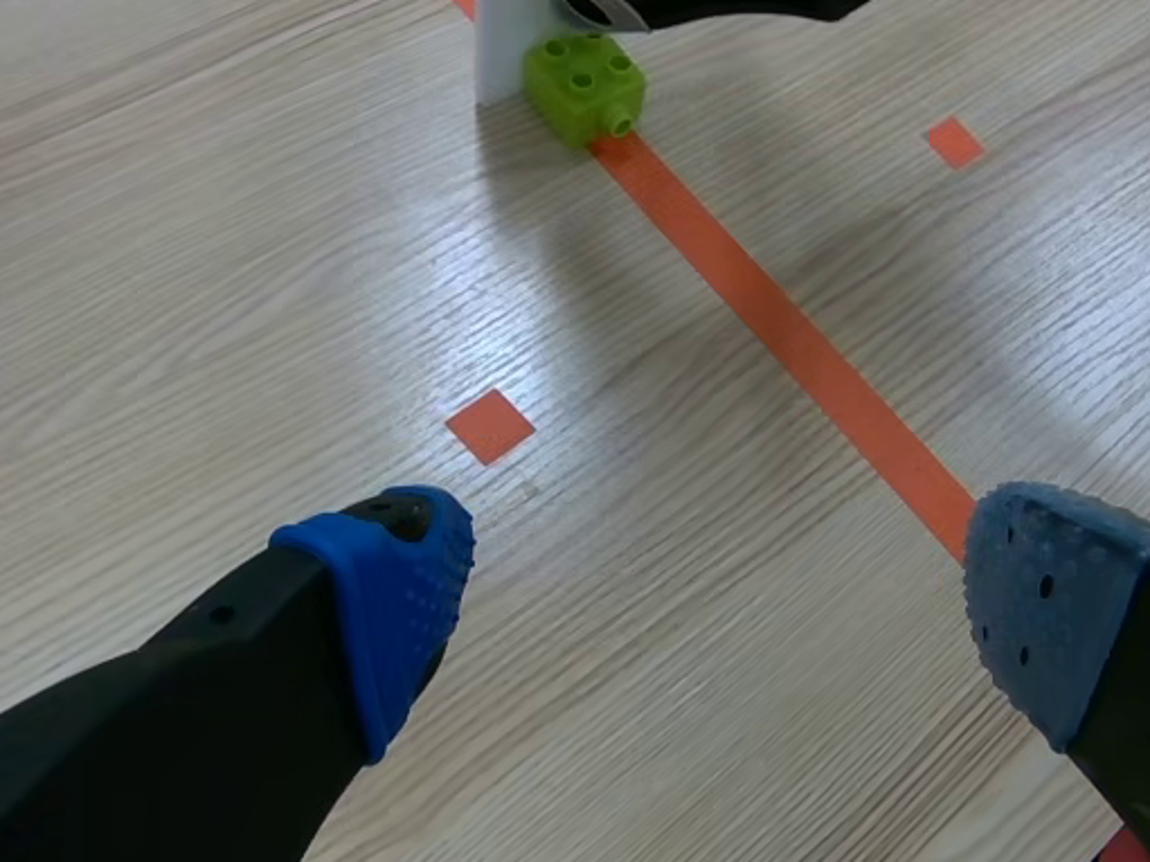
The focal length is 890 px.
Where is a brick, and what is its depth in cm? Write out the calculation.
Location: (586, 88)
Endpoints: (548, 39), (622, 133)
Size in pixels = √((622 - 548)² + (133 - 39)²) = 120 px
Physical size ≈ 4.0 cm
Depth = focal length · physical size / size in pixels = 890 · 4.0 / 120 = 29.7 cm
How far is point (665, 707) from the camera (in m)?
0.249
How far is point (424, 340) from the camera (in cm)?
28.0
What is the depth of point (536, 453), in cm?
27.1
